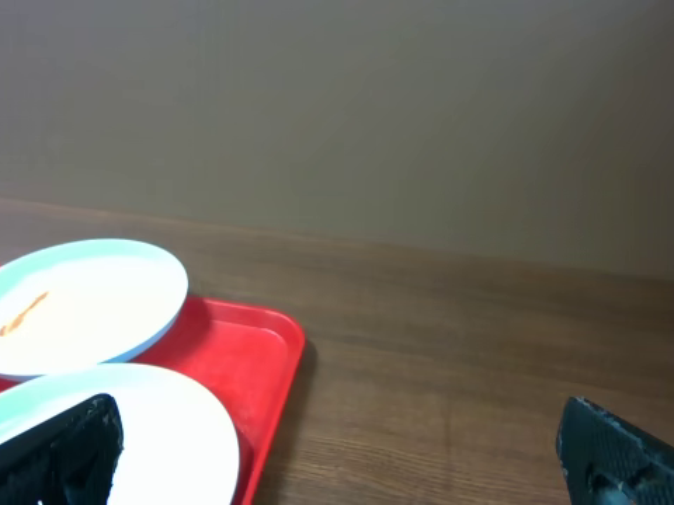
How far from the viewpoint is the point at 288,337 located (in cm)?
40.5

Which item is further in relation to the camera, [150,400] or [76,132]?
[76,132]

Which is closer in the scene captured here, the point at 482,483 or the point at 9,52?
the point at 482,483

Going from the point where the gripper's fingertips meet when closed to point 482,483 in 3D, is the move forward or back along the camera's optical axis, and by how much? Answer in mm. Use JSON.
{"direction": "forward", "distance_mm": 202}

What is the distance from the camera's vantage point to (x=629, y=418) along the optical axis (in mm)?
360

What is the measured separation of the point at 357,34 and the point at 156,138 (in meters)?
0.29

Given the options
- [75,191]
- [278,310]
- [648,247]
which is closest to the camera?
[278,310]

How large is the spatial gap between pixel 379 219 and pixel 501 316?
20.6 centimetres

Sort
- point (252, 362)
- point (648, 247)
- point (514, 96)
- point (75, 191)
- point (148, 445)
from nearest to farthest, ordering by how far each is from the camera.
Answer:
point (148, 445), point (252, 362), point (514, 96), point (648, 247), point (75, 191)

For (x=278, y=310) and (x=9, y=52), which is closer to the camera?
(x=278, y=310)

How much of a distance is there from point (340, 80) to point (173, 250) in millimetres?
287

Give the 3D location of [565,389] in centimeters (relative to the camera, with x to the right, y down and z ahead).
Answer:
(19.6, 11.7, 38.7)

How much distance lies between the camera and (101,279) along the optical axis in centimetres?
44.9

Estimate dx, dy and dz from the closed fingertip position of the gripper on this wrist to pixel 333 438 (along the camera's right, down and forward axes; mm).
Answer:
(-3, 96, 225)

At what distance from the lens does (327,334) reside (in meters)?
0.43

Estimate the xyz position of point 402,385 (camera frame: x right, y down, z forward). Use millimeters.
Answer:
(54, 109, 375)

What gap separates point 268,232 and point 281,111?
0.534 feet

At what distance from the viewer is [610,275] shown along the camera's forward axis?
1.957ft

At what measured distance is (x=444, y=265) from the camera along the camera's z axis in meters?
0.58

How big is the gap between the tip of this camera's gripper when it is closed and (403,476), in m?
0.23

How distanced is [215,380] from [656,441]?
1.075 ft

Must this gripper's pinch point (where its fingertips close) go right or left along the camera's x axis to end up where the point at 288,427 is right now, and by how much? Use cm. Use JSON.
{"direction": "left", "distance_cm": 3.5}

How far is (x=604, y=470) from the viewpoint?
79 mm

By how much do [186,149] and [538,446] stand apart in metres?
0.52

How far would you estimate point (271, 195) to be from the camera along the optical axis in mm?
615

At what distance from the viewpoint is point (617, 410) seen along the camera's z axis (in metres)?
0.37

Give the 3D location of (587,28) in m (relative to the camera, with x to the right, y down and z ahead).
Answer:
(0.269, -0.240, 0.481)
